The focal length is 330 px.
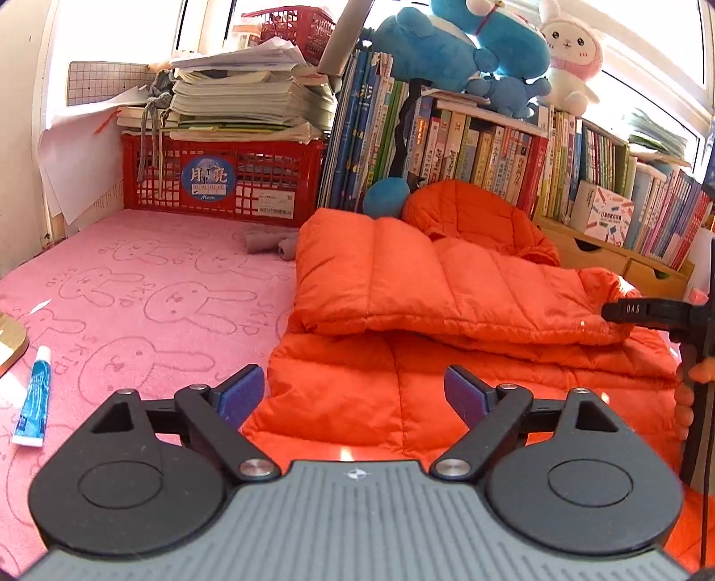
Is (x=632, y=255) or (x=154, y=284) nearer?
(x=154, y=284)

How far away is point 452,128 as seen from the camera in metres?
0.488

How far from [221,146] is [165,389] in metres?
0.411

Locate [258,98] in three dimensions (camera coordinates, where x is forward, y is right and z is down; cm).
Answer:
(39.0, -13.4, -26.2)

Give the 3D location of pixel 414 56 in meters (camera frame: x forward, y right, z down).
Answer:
(0.422, 0.089, -0.361)

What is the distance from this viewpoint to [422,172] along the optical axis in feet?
1.714

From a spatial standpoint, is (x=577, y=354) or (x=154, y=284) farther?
(x=154, y=284)

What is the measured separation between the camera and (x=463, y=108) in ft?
1.523

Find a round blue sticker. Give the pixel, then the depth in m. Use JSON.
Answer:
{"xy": [209, 178], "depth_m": 0.494}

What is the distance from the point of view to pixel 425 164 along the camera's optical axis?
1.692 feet

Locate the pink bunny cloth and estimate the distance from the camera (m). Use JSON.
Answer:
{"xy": [148, 286], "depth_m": 0.300}

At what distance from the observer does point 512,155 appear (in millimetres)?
505

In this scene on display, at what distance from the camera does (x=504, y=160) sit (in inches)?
19.92

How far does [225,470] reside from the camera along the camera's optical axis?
6.3 cm

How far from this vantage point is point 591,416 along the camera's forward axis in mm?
77

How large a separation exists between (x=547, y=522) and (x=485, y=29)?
24.81 inches

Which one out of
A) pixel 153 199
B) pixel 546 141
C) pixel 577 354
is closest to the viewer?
pixel 577 354

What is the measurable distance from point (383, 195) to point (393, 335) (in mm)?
299

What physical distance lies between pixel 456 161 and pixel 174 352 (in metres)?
0.494
